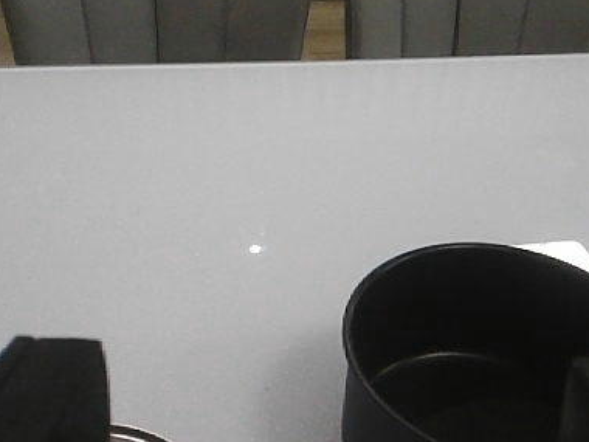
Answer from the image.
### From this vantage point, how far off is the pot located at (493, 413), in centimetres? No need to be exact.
about 45 cm

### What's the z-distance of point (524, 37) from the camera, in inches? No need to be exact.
about 54 in

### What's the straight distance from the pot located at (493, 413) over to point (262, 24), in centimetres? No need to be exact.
about 96 cm

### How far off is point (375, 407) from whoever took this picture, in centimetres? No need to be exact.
about 35 cm

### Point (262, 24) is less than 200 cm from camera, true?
yep

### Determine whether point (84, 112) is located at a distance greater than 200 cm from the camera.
nope

